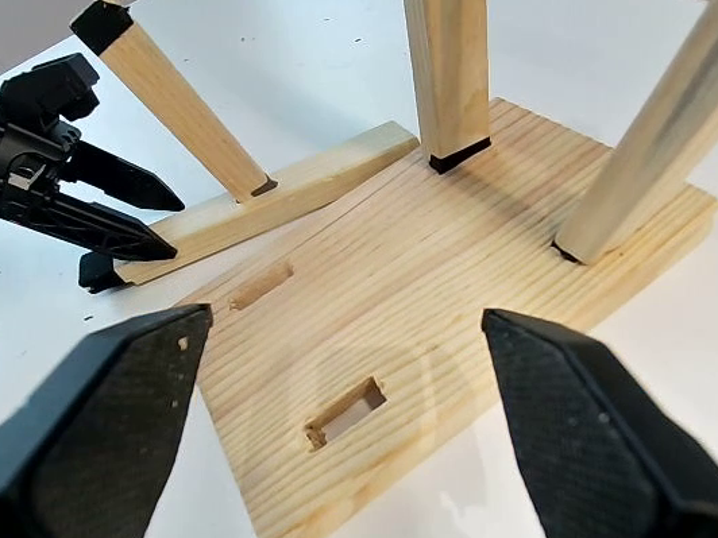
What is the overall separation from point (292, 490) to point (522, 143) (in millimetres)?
205

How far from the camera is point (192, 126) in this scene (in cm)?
23.3

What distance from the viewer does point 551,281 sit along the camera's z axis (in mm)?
174

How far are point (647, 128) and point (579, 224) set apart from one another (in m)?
0.05

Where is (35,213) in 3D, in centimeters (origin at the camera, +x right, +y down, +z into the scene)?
(-18.3, -3.1, 23.7)

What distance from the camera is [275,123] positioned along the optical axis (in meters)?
0.34

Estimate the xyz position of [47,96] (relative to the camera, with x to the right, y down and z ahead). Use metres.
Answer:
(-0.166, -0.092, 0.225)

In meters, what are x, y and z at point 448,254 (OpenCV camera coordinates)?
(0.043, -0.007, 0.196)

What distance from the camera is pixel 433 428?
154mm

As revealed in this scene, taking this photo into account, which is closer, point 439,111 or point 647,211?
point 647,211

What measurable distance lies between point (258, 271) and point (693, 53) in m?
0.19

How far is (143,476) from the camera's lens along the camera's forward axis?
0.235ft

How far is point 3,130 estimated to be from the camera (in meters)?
0.23

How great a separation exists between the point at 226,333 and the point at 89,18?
158mm

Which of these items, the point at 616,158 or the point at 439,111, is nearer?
the point at 616,158

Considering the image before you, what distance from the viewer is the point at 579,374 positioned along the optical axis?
6.4 cm

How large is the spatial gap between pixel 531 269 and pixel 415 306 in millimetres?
54

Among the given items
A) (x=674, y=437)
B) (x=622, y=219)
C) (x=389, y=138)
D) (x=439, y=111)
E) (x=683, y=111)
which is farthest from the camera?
(x=389, y=138)

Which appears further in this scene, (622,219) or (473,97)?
(473,97)

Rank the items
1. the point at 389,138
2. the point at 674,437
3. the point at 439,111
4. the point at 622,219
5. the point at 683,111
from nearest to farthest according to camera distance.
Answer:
the point at 674,437 < the point at 683,111 < the point at 622,219 < the point at 439,111 < the point at 389,138

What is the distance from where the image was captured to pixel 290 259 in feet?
0.73

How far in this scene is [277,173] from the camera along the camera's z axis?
11.01 inches

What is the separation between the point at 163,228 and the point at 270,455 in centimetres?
17.8
